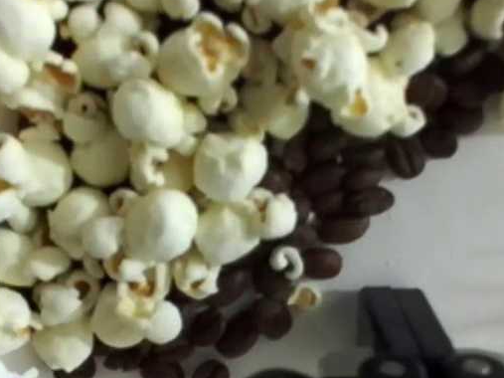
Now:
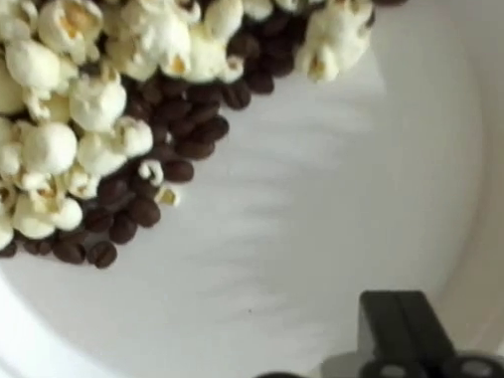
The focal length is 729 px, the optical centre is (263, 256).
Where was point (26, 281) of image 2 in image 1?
out of view
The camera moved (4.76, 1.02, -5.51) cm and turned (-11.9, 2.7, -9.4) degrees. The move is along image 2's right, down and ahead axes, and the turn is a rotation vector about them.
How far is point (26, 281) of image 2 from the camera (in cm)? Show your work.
Match in image 1: out of view, so can't triangulate
Depth by eye ≈ 24.6 cm
